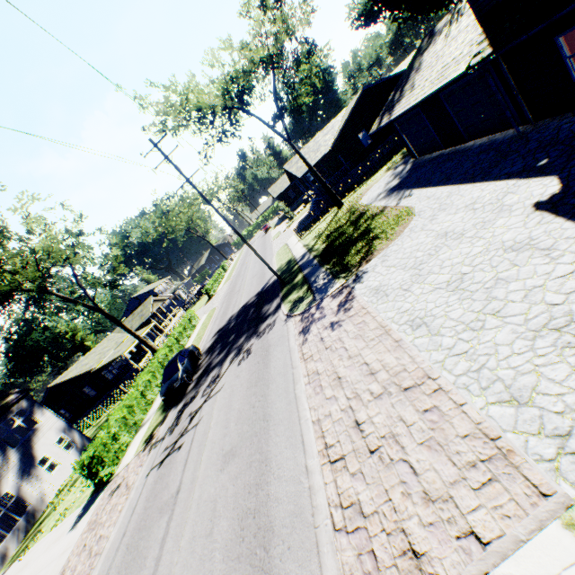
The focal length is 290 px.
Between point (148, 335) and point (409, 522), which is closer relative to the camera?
point (409, 522)

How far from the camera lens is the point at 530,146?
412 inches

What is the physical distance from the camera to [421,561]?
392 cm

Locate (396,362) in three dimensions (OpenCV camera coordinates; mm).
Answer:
(2686, 1846, 7074)

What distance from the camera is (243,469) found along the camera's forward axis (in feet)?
26.6

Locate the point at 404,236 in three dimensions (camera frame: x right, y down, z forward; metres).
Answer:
(5.00, -2.17, 12.27)

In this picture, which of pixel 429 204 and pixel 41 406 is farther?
pixel 41 406

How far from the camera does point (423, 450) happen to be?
502 centimetres

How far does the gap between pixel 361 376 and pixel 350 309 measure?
3582 mm

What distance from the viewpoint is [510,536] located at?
11.4 feet

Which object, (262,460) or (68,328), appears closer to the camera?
(262,460)

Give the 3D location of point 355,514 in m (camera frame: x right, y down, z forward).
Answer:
(1.18, 3.96, 5.02)

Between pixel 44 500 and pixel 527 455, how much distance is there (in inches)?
1156

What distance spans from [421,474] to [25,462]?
28.7 m

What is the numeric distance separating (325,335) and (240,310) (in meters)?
14.6

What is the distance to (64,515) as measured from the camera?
1608 cm

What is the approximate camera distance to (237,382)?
13.1 m

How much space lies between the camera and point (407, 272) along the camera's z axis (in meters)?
9.92

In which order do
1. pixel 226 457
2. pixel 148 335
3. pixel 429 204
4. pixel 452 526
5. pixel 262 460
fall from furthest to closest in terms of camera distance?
pixel 148 335 > pixel 429 204 > pixel 226 457 > pixel 262 460 > pixel 452 526

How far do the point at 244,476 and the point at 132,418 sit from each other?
14.3m

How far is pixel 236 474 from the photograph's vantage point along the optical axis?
8.16 m

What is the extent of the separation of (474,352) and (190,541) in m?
8.36

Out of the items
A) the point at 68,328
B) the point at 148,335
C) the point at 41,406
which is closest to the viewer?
the point at 41,406
